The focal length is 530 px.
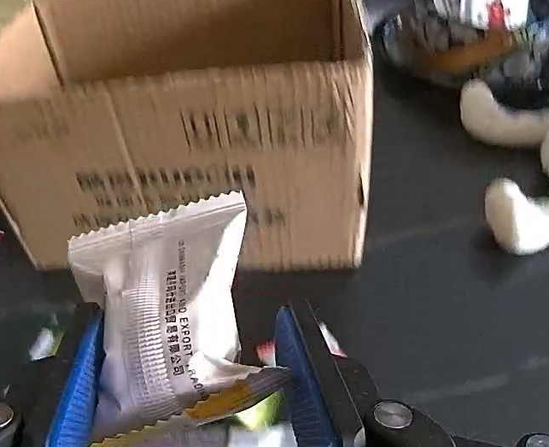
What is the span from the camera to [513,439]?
0.255 meters

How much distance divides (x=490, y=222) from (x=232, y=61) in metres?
0.226

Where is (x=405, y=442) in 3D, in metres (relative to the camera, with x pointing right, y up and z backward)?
(0.021, -0.034, -0.076)

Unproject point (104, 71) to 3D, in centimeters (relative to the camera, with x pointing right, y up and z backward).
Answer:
(-13.5, 12.2, -39.4)

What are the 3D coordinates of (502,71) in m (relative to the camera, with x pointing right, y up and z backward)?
(0.221, 0.137, -0.453)

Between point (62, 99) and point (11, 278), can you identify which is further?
point (11, 278)

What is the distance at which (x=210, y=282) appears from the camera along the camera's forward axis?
11.2 centimetres

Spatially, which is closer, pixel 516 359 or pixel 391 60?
pixel 516 359

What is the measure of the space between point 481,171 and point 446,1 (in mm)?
191

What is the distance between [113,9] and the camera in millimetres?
357

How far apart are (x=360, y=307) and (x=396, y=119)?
0.204 meters

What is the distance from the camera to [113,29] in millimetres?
369

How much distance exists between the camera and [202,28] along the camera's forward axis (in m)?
0.371

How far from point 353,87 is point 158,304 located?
6.72 inches

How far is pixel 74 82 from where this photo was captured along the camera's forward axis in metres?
0.401

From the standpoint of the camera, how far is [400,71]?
0.512 meters

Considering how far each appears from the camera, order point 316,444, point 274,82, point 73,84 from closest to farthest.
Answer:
point 316,444 → point 274,82 → point 73,84

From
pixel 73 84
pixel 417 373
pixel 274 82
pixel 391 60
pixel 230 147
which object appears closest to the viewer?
pixel 274 82

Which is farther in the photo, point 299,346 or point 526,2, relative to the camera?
point 526,2

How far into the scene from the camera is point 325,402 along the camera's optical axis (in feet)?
0.282

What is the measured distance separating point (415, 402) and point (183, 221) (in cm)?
20.6

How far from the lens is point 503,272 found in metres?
0.335

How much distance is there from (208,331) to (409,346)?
0.227m
